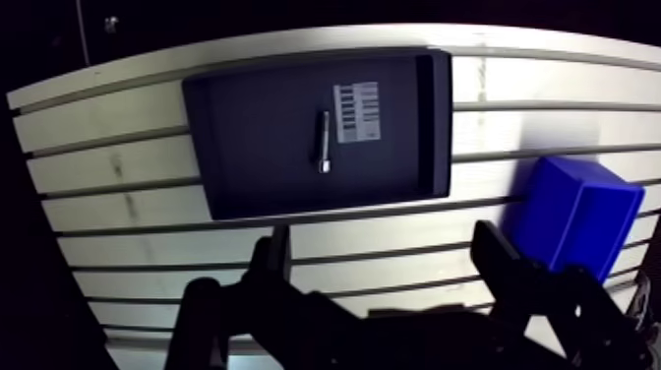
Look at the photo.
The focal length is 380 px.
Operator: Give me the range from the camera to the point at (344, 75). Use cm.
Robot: 29.3 centimetres
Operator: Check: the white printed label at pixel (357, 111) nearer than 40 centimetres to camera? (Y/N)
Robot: Y
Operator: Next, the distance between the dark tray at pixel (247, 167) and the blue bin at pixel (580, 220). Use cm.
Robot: 37.4 centimetres
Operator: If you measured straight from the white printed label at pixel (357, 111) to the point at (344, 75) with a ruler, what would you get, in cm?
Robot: 3.2 centimetres
